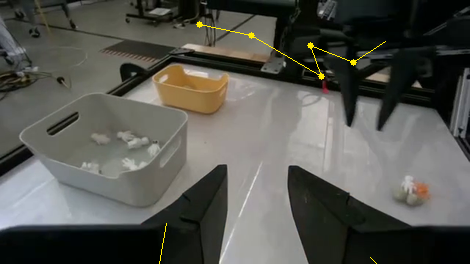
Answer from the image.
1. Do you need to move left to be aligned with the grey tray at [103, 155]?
yes
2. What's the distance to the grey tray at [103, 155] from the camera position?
39.4 centimeters
